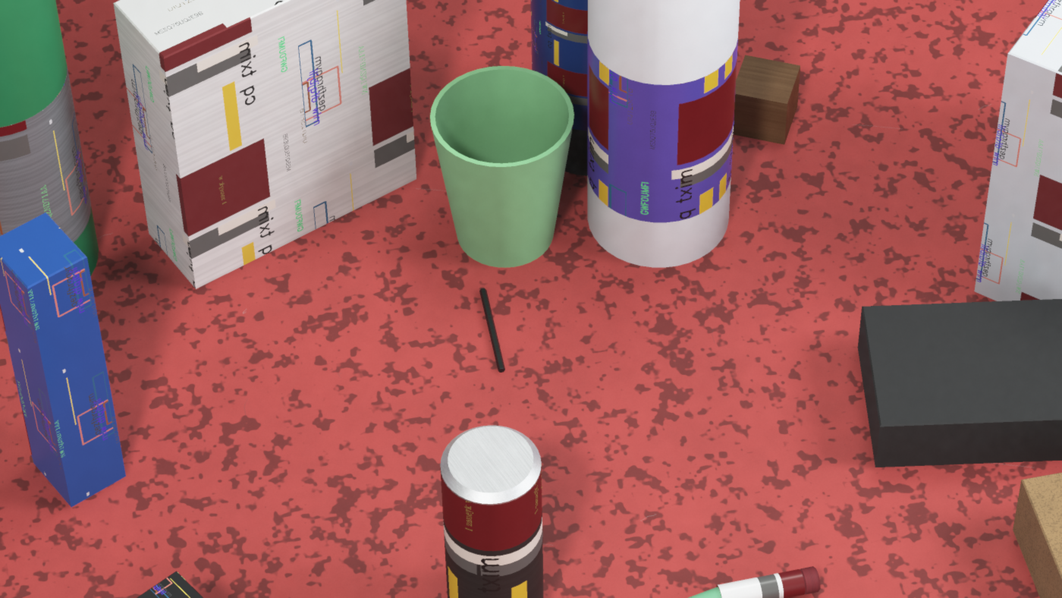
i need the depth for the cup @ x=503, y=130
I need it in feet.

I'd estimate 6.2 feet.

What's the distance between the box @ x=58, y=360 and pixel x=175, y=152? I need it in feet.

Close to 0.6 feet.

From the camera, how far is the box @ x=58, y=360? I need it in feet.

Maybe 5.5 feet.

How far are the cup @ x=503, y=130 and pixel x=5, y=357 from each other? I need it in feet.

Looks like 1.1 feet.

